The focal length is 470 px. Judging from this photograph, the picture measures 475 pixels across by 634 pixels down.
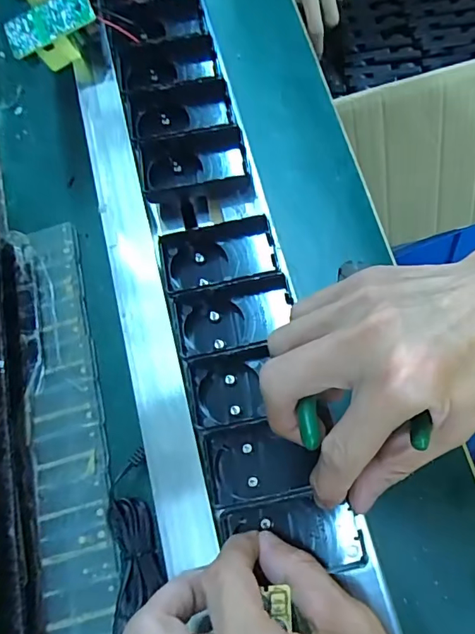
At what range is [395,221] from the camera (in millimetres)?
581

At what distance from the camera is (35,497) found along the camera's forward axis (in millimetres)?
329

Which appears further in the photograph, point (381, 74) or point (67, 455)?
point (381, 74)

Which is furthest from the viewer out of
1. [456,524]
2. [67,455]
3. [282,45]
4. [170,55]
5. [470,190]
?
[470,190]

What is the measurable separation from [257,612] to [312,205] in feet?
1.01

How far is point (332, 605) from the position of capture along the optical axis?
0.617ft

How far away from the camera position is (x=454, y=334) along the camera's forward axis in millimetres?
185

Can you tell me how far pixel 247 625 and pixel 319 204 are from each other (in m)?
0.32

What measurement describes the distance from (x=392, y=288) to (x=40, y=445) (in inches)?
10.56

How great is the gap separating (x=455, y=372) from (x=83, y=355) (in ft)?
0.88

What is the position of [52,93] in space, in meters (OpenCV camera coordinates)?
(-0.158, -0.195, 0.471)

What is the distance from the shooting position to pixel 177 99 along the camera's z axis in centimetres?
36.1

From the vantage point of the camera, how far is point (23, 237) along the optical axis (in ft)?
1.34

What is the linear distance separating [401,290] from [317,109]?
276 millimetres

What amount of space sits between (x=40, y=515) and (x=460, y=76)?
53.3 centimetres

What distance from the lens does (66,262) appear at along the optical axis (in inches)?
15.46

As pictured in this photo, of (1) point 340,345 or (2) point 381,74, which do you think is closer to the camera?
(1) point 340,345

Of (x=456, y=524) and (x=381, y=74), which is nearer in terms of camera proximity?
(x=456, y=524)

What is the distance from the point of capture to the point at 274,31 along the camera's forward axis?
1.525 ft

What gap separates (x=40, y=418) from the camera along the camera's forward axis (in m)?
0.35

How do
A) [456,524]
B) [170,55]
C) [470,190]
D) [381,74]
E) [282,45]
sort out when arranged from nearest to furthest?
[456,524] < [170,55] < [282,45] < [470,190] < [381,74]

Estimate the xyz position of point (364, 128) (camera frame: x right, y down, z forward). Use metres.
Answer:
(0.138, -0.195, 0.495)

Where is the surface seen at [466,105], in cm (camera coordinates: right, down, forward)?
(24.4, -22.1, 48.1)
